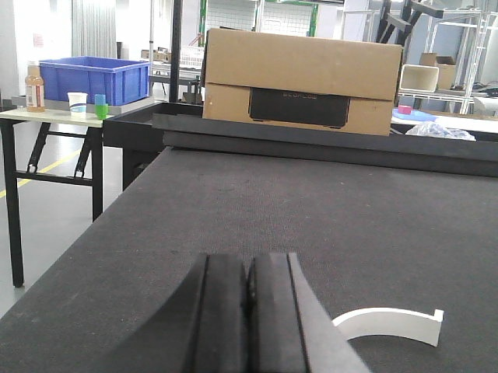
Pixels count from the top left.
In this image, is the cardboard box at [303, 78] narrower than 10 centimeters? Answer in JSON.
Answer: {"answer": false}
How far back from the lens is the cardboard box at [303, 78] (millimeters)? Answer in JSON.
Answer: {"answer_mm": 904}
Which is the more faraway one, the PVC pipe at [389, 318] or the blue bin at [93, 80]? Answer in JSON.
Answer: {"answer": "blue bin"}
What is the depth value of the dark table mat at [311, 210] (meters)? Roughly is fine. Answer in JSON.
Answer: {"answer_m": 0.64}
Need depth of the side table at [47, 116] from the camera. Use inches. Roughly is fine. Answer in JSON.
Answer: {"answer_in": 53}
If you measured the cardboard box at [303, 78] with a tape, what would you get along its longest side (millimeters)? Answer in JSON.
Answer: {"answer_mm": 468}
